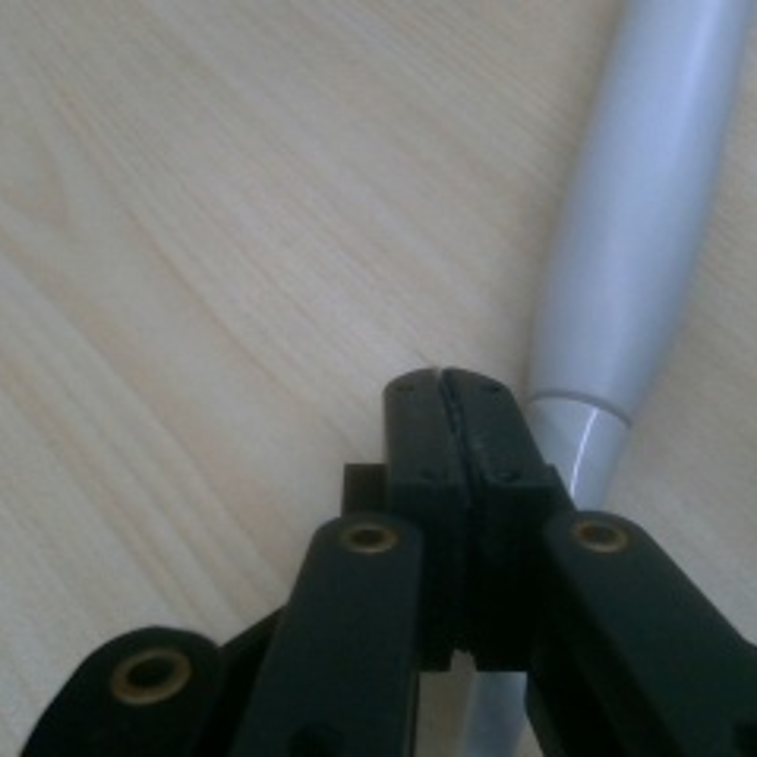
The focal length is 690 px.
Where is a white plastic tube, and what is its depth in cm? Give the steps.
Position in the image: (638, 238)
Edge pixels: (563, 224), (694, 261)
Span in pixels = sqrt((694 - 563)^2 + (261 - 224)^2) = 136 px
Physical span: about 2.4 cm
Depth = focal length * physical span / span in pixels = 690 * 2.4 / 136 = 12.2 cm
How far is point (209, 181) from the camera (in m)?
0.143
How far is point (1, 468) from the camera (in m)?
0.120
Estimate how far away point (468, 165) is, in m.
0.144
